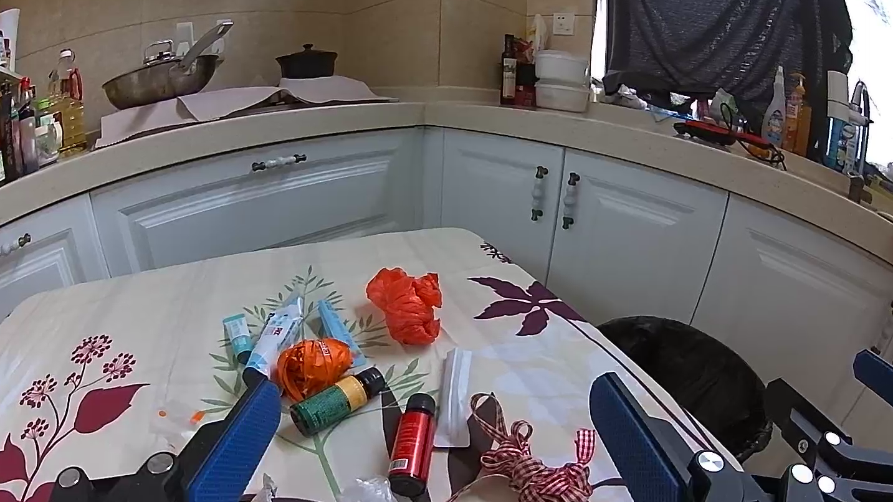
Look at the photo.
To push the flat white packet at <455, 399> toward the orange foil ball, should I put my hand on the left or right side of the flat white packet at <455, 399>, as seen from the camera?
Answer: Right.
Copying the photo's arrangement of the flat white packet at <455, 399> and the orange foil ball onto a shelf, which side would the flat white packet at <455, 399> occupy, right or left?
Answer: Right.
